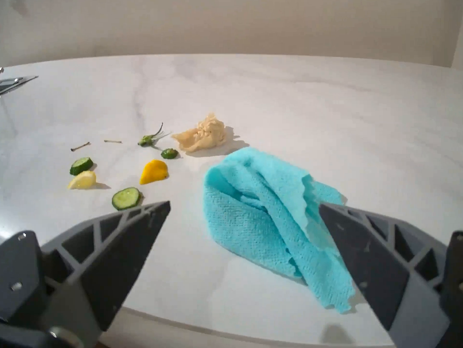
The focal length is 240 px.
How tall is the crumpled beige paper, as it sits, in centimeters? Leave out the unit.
3.5

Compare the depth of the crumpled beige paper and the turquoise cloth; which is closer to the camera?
turquoise cloth

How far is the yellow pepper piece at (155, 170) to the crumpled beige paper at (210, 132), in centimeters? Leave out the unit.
8.0

